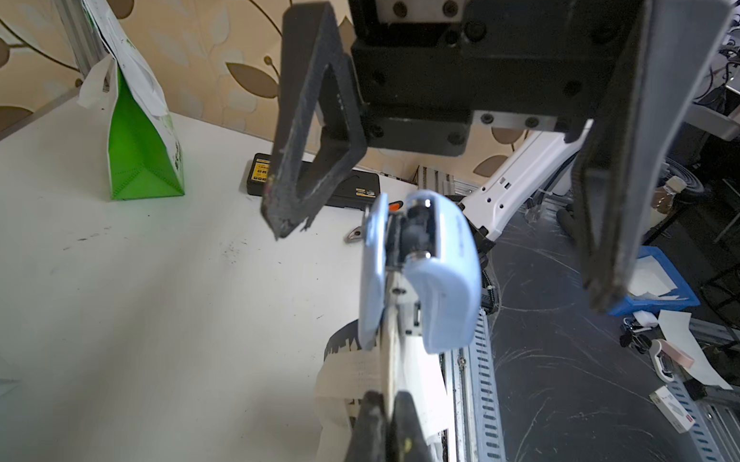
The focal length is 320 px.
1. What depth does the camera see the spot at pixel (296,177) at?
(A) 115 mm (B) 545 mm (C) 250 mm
A
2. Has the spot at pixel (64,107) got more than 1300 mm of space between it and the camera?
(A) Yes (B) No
B
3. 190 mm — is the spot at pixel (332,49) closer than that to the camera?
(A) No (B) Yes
B
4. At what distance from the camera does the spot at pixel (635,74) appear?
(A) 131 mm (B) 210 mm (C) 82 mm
C
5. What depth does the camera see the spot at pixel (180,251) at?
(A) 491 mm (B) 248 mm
A
